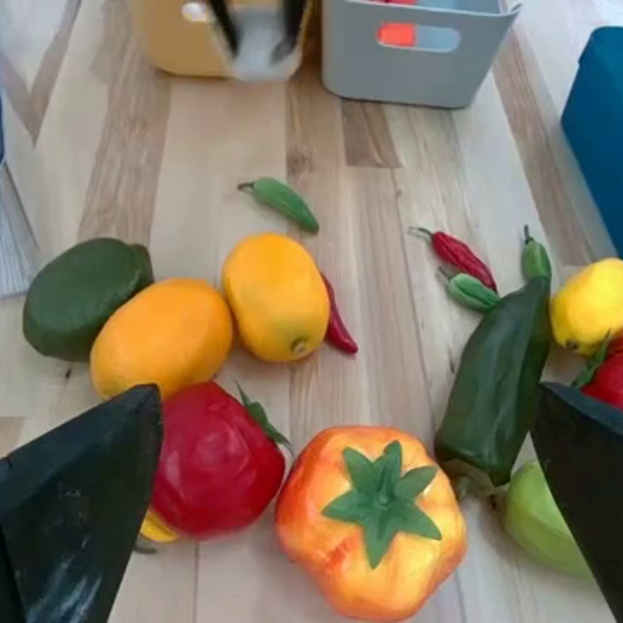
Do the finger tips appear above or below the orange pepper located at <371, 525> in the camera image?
above

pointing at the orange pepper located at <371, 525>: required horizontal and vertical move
right by 0.7 inches / down by 3.8 inches

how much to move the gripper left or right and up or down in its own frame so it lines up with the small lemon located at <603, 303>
right by 6.0 inches / down by 1.8 inches

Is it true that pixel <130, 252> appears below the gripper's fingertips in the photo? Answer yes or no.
no

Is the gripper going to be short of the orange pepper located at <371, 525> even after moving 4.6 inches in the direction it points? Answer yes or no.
no

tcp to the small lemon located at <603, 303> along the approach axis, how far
approx. 7.5 inches

